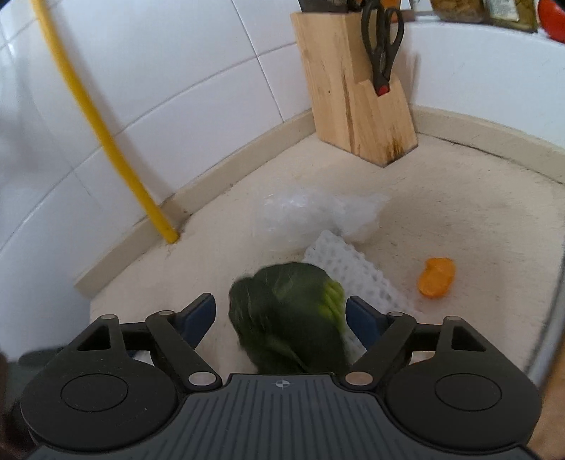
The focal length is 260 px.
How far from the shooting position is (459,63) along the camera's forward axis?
230 millimetres

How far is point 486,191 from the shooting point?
22.5cm

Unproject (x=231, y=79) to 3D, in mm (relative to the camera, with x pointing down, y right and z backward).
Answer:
(-232, -78, -358)

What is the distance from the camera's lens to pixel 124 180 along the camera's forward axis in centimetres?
31.4

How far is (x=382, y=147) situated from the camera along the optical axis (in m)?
0.302

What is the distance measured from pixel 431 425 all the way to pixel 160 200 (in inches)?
16.09

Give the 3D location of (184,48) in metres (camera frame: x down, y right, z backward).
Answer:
(-0.261, -0.139, -0.296)

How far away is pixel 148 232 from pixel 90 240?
0.097m

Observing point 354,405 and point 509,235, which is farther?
point 509,235

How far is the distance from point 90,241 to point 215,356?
0.281 m

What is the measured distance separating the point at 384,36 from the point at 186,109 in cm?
28.0

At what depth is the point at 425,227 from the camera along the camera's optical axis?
22.6cm

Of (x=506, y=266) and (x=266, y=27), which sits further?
(x=266, y=27)

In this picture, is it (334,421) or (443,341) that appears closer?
(334,421)

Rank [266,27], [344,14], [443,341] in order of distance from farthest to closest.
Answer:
[266,27], [344,14], [443,341]

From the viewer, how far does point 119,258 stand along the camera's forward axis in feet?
1.151

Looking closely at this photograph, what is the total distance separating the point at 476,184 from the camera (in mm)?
236

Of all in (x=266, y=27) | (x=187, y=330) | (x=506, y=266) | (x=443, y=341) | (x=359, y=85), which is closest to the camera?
(x=443, y=341)

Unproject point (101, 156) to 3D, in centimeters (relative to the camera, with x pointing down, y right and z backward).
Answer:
(-10.4, -25.0, -29.6)

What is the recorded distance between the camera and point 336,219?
0.228m

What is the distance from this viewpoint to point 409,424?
0.038 metres

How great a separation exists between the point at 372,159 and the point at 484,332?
0.250 meters

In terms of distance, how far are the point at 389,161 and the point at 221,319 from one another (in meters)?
0.269
